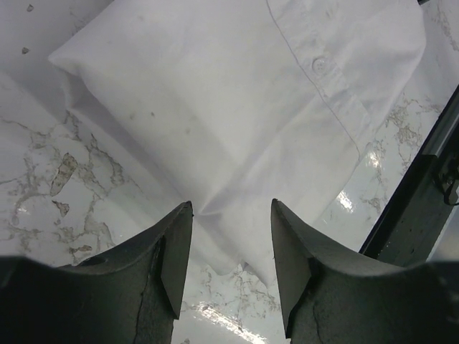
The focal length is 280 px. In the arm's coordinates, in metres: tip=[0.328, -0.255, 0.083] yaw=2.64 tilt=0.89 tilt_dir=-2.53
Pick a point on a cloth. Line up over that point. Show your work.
Cloth: pixel (251, 103)
Going straight down, the gripper lands at: (209, 199)
Offset right in the picture ~ 0.032 m
Offset up in the picture ~ 0.060 m
Picture right, in the arm's axes = (cos(yaw), sin(yaw)) = (cos(2.64), sin(2.64)) = (-0.877, 0.481)
Picture up, in the arm's axes = (-sin(yaw), cos(yaw)) = (-0.481, -0.877)
Move = offset right * picture right + offset up * picture up = 0.032 * (-0.877, 0.481) + 0.060 * (-0.481, -0.877) = (-0.057, -0.037) m
New position = tip + move = (0.328, -0.255) + (-0.057, -0.037) = (0.271, -0.292) m
Length of the move = sqrt((-0.057)**2 + (-0.037)**2) = 0.068 m
Lined up to begin with (within 0.02 m)? 0.068 >= 0.02, so no
